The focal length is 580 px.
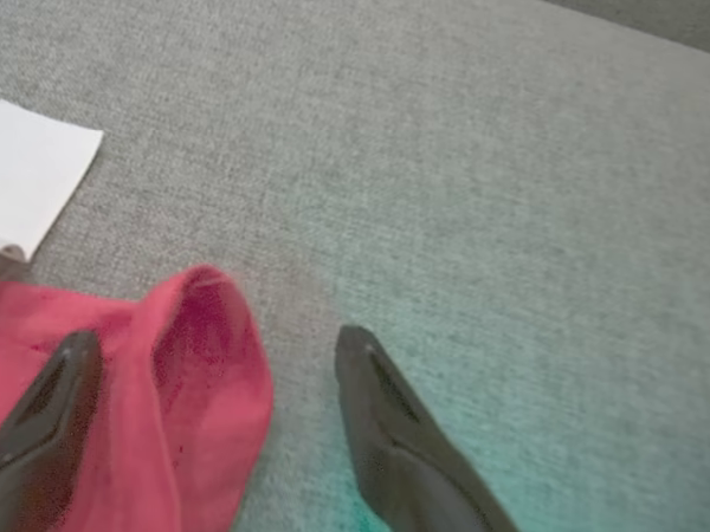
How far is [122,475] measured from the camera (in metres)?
0.078

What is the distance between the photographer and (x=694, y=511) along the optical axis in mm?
119

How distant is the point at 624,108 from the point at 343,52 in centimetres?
7.9

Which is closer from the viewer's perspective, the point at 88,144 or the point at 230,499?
the point at 230,499

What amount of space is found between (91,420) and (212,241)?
0.143 ft

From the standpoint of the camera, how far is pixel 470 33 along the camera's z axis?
0.181 meters

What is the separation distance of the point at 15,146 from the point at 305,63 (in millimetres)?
74

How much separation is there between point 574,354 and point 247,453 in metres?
0.070

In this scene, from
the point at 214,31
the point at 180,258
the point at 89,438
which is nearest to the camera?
the point at 89,438

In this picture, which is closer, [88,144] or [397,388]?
[397,388]

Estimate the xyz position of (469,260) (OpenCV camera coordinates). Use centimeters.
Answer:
(2.3, -0.1, 13.2)

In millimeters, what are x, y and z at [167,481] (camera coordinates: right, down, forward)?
(-26, 31, 77)

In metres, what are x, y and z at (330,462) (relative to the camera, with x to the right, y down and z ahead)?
(-0.004, 0.034, 0.100)

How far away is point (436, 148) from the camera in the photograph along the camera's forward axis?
147 mm

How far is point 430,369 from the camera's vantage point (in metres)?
0.115

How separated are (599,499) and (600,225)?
0.208 feet

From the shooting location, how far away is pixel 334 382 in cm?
10.8

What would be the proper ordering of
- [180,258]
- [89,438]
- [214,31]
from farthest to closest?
[214,31], [180,258], [89,438]

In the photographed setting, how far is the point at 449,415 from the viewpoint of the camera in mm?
112

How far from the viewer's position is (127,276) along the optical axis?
10.4 cm

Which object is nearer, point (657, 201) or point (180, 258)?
point (180, 258)

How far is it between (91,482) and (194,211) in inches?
2.27

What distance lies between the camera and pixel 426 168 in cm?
14.3
